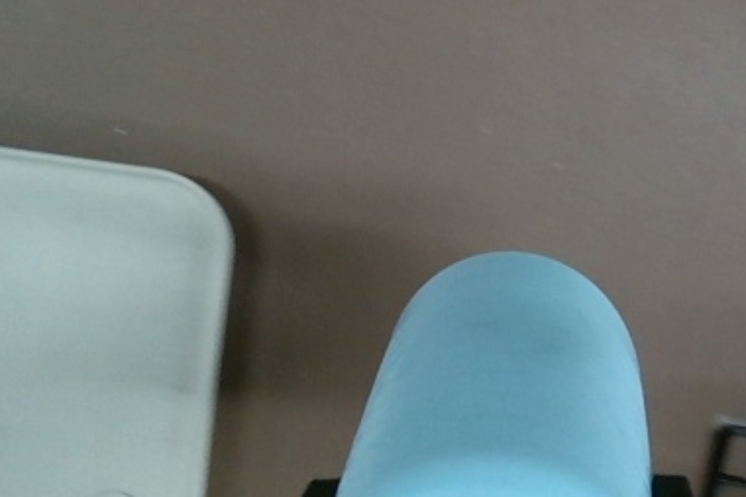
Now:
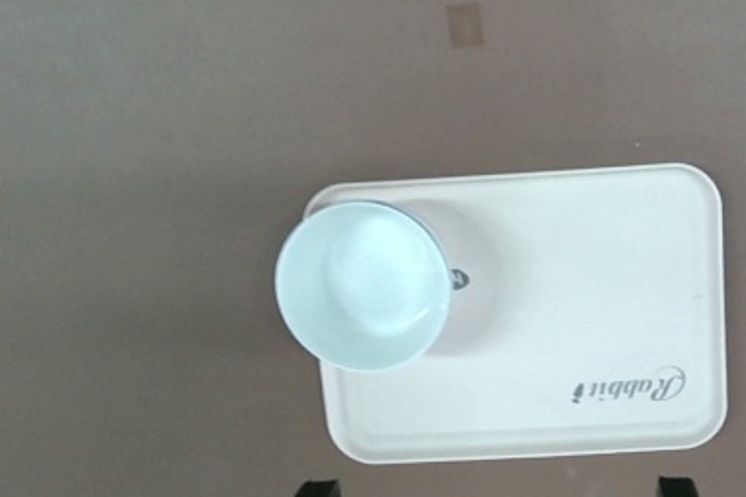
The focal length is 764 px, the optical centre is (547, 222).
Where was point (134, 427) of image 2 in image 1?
out of view
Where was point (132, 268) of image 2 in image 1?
out of view
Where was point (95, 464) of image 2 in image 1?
out of view
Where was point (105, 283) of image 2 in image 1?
out of view
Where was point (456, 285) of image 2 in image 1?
out of view
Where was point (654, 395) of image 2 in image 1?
out of view
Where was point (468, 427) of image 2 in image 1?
out of view
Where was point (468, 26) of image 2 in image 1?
out of view
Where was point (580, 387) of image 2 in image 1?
out of view
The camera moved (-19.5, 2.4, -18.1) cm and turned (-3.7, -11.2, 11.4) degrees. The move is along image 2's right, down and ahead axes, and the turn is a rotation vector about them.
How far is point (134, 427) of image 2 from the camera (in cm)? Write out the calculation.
Match in image 1: out of view, so can't triangulate
Depth ≈ 59.8 cm
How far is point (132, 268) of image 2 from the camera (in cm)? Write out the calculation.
Match in image 1: out of view, so can't triangulate
Depth ≈ 57.5 cm
